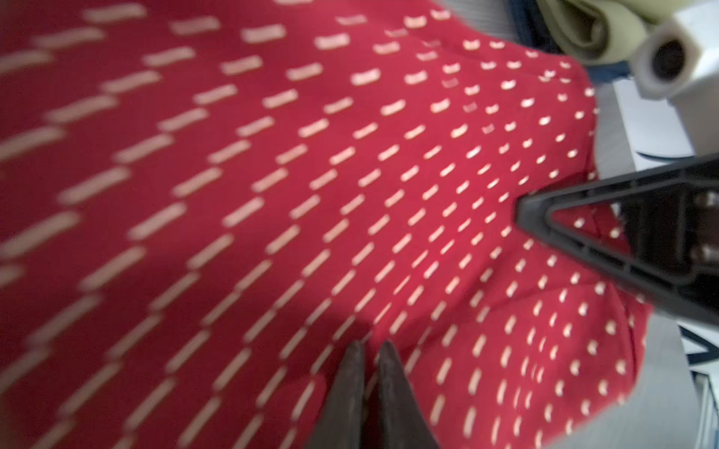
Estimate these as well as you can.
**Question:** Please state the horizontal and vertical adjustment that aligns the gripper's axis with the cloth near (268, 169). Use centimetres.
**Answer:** 2.9 cm to the left, then 6.6 cm up

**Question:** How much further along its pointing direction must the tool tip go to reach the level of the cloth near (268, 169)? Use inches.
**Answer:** 0.4 in

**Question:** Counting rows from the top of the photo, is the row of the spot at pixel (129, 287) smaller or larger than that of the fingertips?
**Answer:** smaller

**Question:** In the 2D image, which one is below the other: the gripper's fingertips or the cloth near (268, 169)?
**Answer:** the gripper's fingertips

